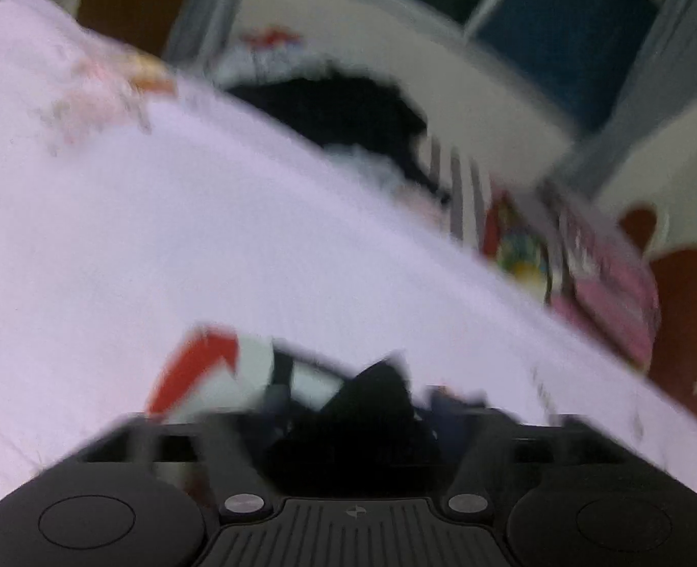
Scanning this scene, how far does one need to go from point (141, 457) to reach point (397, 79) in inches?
66.53

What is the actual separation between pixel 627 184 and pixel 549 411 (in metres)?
1.732

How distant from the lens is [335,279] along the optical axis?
0.941 ft

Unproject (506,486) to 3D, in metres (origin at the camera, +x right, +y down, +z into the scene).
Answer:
(0.031, 0.039, 0.062)

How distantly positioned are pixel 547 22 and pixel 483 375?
1687 mm

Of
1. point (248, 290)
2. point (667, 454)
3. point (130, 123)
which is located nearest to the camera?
point (248, 290)

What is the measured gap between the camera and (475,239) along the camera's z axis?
1.142 metres

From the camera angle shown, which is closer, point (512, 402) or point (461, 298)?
point (512, 402)

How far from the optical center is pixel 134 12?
128.2cm

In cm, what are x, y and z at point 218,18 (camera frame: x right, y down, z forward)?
(-56.7, -115.2, 128.9)

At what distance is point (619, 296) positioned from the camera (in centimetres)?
83.2

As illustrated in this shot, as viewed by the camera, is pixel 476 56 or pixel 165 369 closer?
pixel 165 369

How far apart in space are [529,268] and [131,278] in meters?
1.005

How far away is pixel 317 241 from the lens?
30.3 cm

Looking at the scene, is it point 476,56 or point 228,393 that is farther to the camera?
point 476,56

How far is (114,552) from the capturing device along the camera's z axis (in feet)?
0.129

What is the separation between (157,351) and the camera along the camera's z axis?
0.617 ft

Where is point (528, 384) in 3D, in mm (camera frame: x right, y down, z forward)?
(168, 93, 320)

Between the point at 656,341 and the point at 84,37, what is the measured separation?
169.9 cm

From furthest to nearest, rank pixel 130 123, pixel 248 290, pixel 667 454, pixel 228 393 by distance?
pixel 667 454, pixel 130 123, pixel 248 290, pixel 228 393

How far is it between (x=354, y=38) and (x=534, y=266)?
1186mm

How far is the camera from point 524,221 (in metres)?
1.108

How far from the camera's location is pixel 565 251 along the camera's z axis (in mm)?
918
